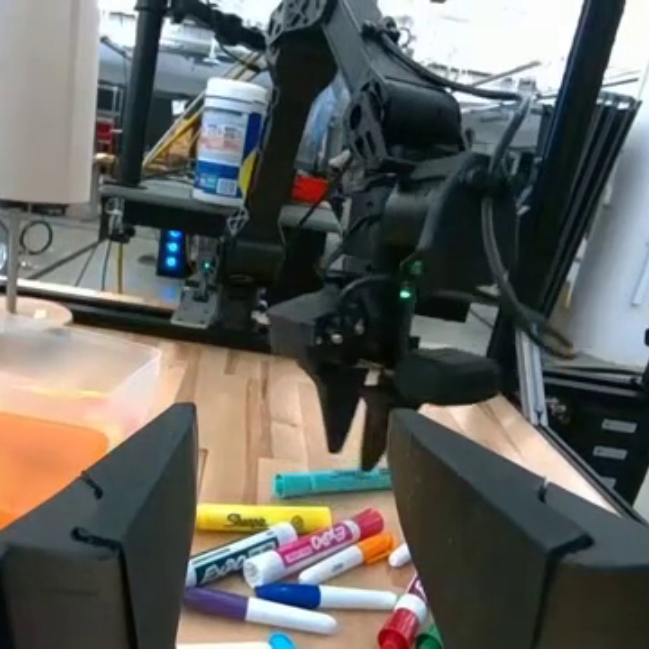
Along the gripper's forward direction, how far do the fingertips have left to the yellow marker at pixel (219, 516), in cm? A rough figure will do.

approx. 21 cm

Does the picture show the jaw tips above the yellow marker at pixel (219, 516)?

yep

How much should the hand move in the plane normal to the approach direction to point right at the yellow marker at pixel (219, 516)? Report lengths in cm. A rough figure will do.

3 cm to the left, 18 cm down

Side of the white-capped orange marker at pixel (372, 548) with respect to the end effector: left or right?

right

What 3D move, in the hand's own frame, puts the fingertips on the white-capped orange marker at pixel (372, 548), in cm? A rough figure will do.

7 cm to the right, 20 cm down, 20 cm forward

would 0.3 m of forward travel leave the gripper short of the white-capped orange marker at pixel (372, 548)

nope

